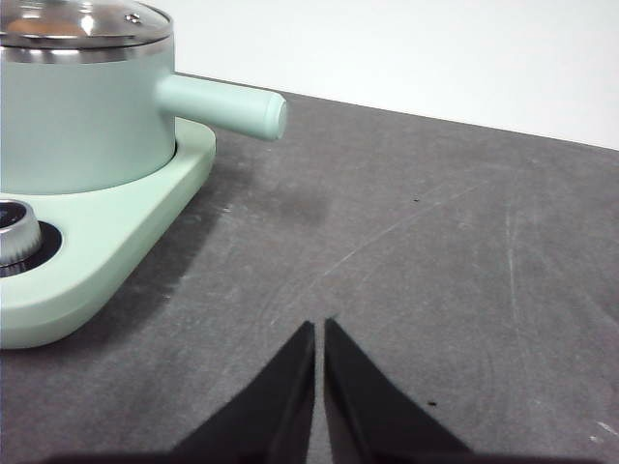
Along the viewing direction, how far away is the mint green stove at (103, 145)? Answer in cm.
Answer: 27.2
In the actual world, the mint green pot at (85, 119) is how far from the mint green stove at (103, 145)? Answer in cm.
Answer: 2.0
